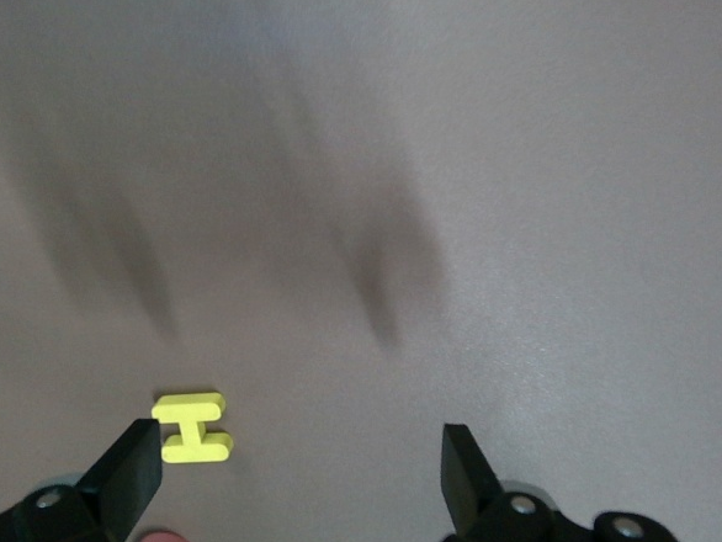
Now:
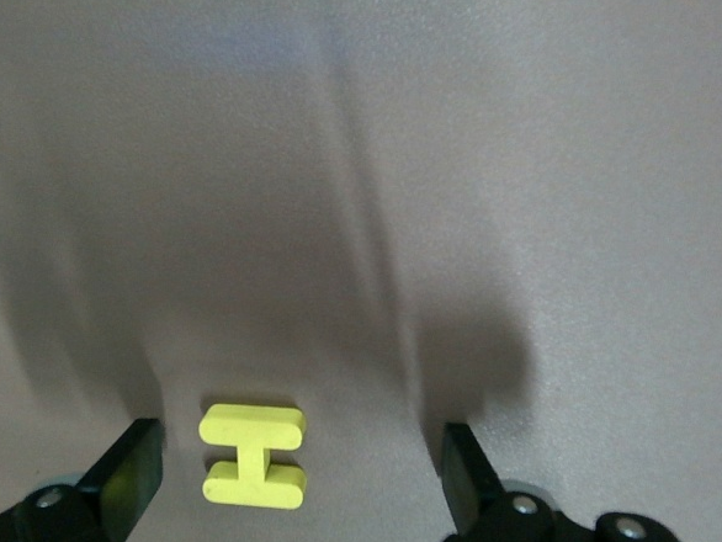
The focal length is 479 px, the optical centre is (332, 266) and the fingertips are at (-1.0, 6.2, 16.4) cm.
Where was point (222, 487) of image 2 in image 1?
[174, 451]
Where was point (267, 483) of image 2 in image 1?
[203, 445]
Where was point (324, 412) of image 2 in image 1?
[236, 392]
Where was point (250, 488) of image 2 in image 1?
[192, 450]
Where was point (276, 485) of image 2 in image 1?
[209, 446]
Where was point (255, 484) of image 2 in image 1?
[195, 447]
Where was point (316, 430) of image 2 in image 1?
[234, 405]
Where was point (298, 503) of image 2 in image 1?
[226, 456]
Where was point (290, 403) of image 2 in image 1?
[212, 389]
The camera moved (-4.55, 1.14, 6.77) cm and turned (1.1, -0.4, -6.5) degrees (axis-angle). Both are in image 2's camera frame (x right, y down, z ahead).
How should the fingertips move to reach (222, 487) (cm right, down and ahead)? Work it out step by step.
Match in image 1: (174, 451)
Lens distortion: small
Without the rotation = (174, 451) rotated by (-1.1, 0.4, 6.5) degrees = (156, 442)
Disparity in x = 156 - 222 = -66 px
Pixels from centre = 156 - 332 = -176 px
Depth = (focal length * move right - pixels from centre * move ahead) / disparity = (479 * (-4.55) - (-176) * 6.77) / (-66) = (-2179.45 - (-1191.52)) / (-66) = -987.93 / (-66) = 15.0 cm
Right of the camera = (x - centre x) * depth / focal length = (222 - 332) * 15.0 / 479 = -3.4 cm
Down from the camera = (y - centre y) * depth / focal length = (487 - 266) * 15.0 / 479 = 6.9 cm
From the fingertips = (right, down, depth) - fingertips = (-3.4, 6.9, 15.0) - (-1.0, 6.2, 16.4) = (-2.4, 0.7, -1.4) cm
Between the fingers? maybe
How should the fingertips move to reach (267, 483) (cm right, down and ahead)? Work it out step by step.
Match in image 1: (203, 445)
Lens distortion: small
Without the rotation = (203, 445) rotated by (-1.1, 0.4, 6.5) degrees = (186, 439)
Disparity in x = 186 - 267 = -81 px
Pixels from centre = 186 - 332 = -146 px
Depth = (focal length * move right - pixels from centre * move ahead) / disparity = (479 * (-4.55) - (-146) * 6.77) / (-81) = (-2179.45 - (-988.42)) / (-81) = -1191.03 / (-81) = 14.7 cm
Right of the camera = (x - centre x) * depth / focal length = (267 - 332) * 14.7 / 479 = -2.0 cm
Down from the camera = (y - centre y) * depth / focal length = (483 - 266) * 14.7 / 479 = 6.7 cm
From the fingertips = (right, down, depth) - fingertips = (-2.0, 6.7, 14.7) - (-1.0, 6.2, 16.4) = (-1.0, 0.5, -1.7) cm
Between the fingers? yes
